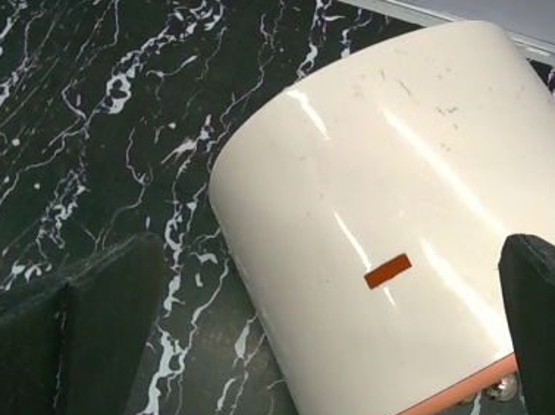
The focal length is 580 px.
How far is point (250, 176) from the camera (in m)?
0.304
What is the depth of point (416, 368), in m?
0.248
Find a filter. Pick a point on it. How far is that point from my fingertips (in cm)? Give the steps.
Where the fingertips would meet: at (330, 243), depth ≈ 14.9 cm
Filter: at (369, 195), depth ≈ 27.3 cm
Forward = object depth - fingertip depth = 27.3 - 14.9 = 12.4 cm
Right of the fingertips ≈ 1.1 cm
Down from the fingertips ≈ -0.9 cm
Total distance = sqrt(forward^2 + right^2 + down^2) = sqrt(12.4^2 + 1.1^2 + (-0.9)^2) = 12.5 cm
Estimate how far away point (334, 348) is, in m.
0.272
